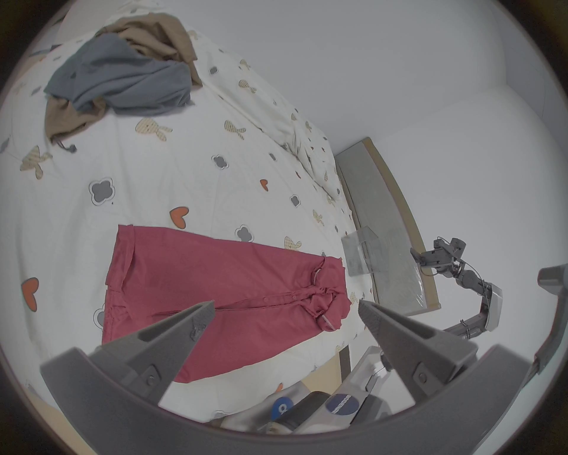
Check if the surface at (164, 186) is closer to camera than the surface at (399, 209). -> Yes
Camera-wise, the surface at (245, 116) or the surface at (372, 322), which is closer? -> The surface at (372, 322)
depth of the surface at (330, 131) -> 115 centimetres
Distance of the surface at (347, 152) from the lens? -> 136 centimetres
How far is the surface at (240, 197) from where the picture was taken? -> 36 centimetres
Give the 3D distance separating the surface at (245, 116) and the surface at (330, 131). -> 93 centimetres
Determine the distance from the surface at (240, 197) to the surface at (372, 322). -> 35 centimetres
